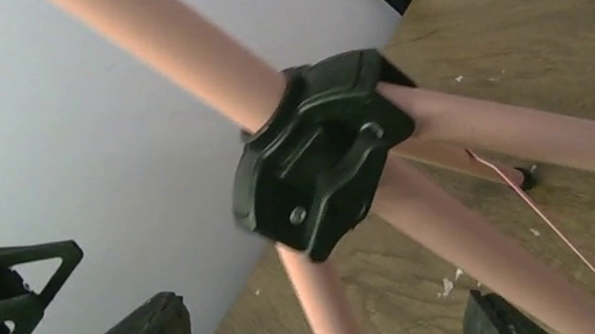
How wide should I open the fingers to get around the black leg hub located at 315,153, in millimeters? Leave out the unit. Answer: 33
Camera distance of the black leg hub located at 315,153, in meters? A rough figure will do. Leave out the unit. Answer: 0.14
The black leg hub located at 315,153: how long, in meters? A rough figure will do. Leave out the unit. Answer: 0.06
